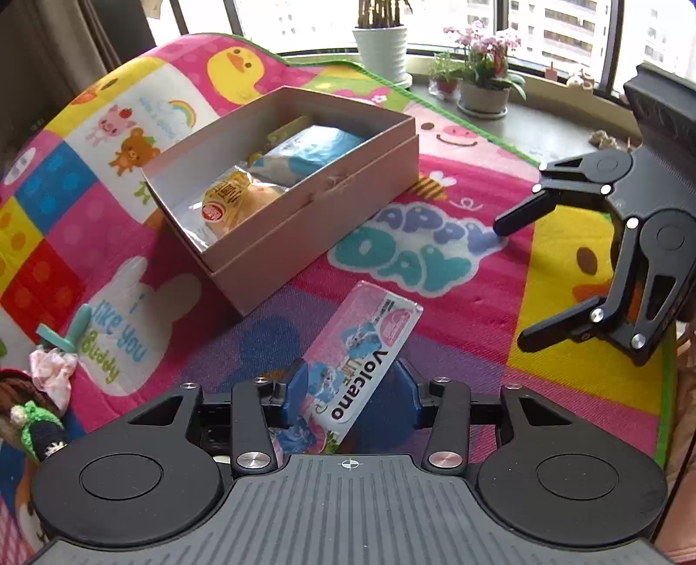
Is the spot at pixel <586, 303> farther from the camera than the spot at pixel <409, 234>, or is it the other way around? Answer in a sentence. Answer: Given the spot at pixel <586, 303> and the spot at pixel <409, 234>, the farther one from the lens is the spot at pixel <409, 234>.
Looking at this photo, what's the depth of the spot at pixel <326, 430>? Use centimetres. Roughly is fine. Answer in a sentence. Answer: From where the picture was taken, the spot at pixel <326, 430> is about 14 centimetres away.
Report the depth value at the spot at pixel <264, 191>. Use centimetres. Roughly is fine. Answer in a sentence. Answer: The distance between the camera and the spot at pixel <264, 191> comes out to 22 centimetres.
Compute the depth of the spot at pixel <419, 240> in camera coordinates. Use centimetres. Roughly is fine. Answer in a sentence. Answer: In camera coordinates, the spot at pixel <419, 240> has a depth of 24 centimetres.
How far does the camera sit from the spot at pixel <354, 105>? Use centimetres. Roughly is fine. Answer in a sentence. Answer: Measured from the camera, the spot at pixel <354, 105> is 27 centimetres away.
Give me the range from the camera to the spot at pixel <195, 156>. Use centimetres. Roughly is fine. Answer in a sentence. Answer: In this image, the depth of the spot at pixel <195, 156> is roughly 30 centimetres.
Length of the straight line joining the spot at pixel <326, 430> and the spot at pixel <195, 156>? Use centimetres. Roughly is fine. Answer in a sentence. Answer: The estimated distance from the spot at pixel <195, 156> to the spot at pixel <326, 430> is 30 centimetres.
